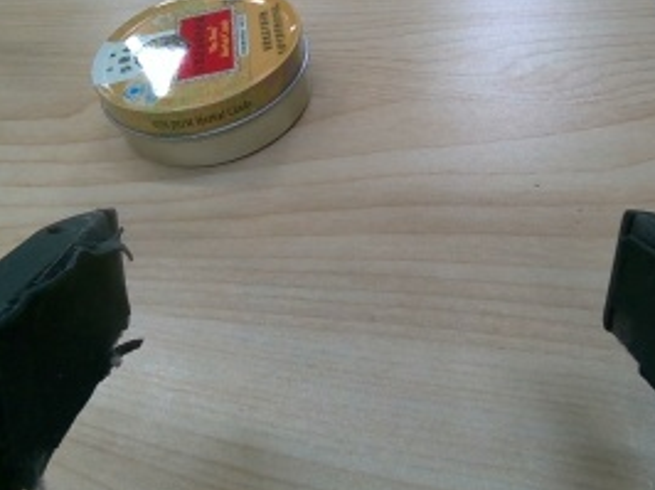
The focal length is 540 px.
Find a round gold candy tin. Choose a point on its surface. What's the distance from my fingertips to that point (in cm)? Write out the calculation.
Where the fingertips would meet: at (363, 232), depth ≈ 11.2 cm
Round gold candy tin: at (200, 65), depth ≈ 16.4 cm
Forward = object depth - fingertip depth = 16.4 - 11.2 = 5.2 cm
Right of the fingertips ≈ -4.6 cm
Down from the fingertips ≈ -4.8 cm
Total distance = √(forward² + right² + down²) = √(5.2² + (-4.6)² + (-4.8)²) = 8.4 cm
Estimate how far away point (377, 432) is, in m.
0.110
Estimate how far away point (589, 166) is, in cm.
14.7
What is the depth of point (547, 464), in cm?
10.2
